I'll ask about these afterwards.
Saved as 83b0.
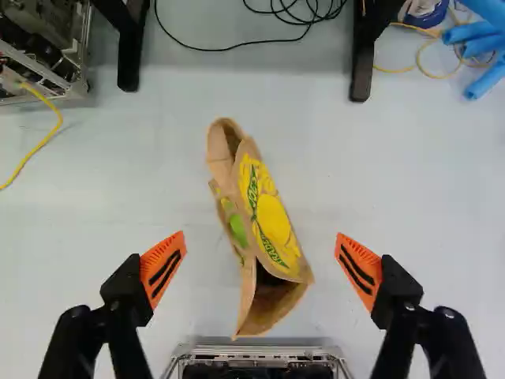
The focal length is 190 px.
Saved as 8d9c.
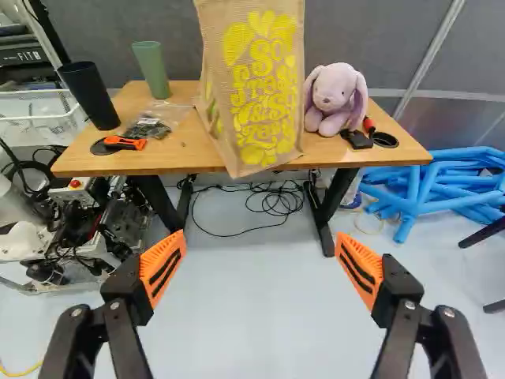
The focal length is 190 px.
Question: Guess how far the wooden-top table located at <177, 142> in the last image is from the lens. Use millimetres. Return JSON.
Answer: {"result_mm": 556}

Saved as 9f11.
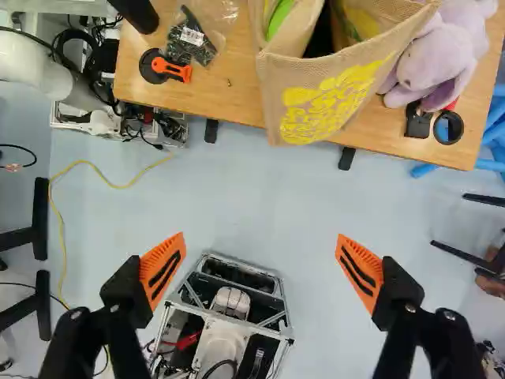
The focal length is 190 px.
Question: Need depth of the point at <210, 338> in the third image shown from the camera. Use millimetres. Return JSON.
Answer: {"result_mm": 757}

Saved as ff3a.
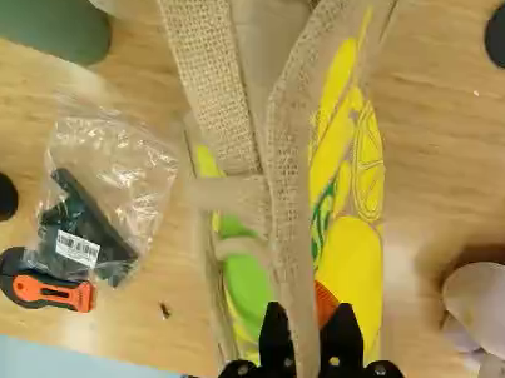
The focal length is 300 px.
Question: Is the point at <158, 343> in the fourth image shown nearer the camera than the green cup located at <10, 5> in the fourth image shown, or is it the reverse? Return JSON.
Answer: {"result": "green cup located at <10, 5> in the fourth image shown"}

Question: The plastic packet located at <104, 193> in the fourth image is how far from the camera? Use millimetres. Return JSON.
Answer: {"result_mm": 438}

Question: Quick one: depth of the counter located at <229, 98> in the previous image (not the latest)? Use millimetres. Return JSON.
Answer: {"result_mm": 522}

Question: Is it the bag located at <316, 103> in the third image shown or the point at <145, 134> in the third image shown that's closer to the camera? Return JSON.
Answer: {"result": "bag located at <316, 103> in the third image shown"}

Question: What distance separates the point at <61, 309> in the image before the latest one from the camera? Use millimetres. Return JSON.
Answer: {"result_mm": 1382}

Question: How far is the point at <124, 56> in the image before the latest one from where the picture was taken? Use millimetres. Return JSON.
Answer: {"result_mm": 508}

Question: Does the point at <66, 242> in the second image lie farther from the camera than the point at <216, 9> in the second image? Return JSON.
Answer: {"result": true}

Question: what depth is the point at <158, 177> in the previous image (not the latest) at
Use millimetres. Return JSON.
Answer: {"result_mm": 1257}

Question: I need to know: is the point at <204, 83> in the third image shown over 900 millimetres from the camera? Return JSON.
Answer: {"result": false}

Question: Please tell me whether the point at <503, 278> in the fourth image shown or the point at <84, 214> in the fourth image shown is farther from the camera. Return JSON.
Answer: {"result": "point at <84, 214> in the fourth image shown"}

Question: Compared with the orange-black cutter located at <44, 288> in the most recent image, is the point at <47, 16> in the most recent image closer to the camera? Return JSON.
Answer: {"result": true}

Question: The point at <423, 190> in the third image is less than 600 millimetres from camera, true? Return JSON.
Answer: {"result": false}

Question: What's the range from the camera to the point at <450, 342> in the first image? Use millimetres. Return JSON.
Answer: {"result_mm": 86}

